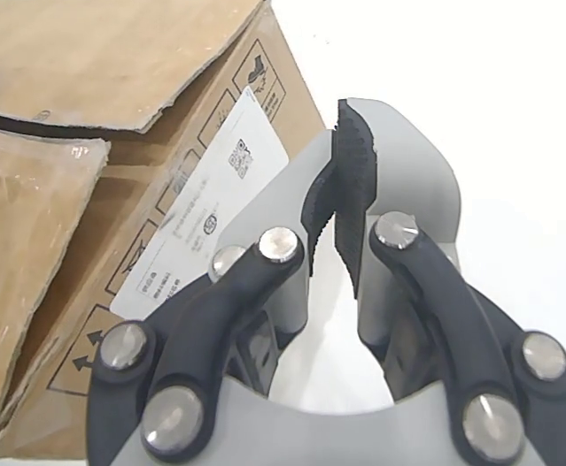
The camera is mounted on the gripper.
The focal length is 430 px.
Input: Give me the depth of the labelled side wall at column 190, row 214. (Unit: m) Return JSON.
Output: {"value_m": 0.220}
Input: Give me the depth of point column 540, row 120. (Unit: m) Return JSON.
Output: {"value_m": 0.302}
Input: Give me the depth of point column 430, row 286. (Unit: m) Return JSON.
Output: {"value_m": 0.077}
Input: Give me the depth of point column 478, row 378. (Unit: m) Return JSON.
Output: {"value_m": 0.065}
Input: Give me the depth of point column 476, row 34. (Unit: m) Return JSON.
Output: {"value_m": 0.356}
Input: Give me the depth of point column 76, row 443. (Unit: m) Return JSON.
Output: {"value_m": 0.202}
